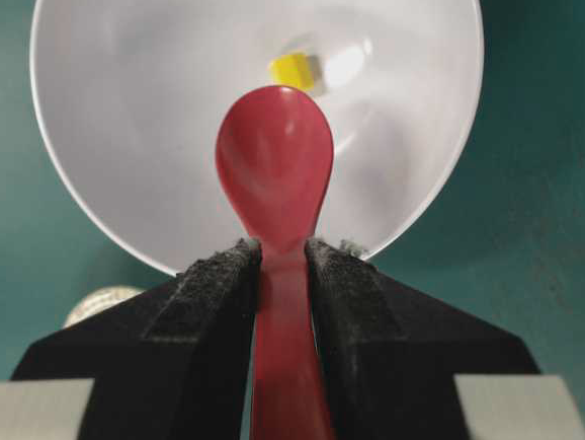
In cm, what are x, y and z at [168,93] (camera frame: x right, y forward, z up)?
(-4.8, 25.8, 4.9)

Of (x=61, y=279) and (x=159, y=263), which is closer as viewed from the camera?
(x=159, y=263)

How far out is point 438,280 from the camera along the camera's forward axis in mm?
278

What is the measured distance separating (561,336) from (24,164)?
24.5 cm

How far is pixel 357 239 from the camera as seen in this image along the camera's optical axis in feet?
0.754

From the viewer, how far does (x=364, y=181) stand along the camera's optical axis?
24.7 centimetres

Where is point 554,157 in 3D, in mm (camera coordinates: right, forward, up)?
(105, 263, 25)

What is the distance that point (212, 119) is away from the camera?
0.265m

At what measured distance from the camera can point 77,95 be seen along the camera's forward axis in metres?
0.228

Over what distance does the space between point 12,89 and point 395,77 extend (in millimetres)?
168

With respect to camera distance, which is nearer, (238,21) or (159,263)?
(159,263)

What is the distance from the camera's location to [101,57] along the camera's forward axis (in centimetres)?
23.6

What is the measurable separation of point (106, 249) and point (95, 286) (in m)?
0.018

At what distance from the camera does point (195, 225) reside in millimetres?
244

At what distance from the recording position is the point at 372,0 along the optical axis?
0.819 ft

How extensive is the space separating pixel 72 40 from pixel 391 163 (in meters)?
0.120
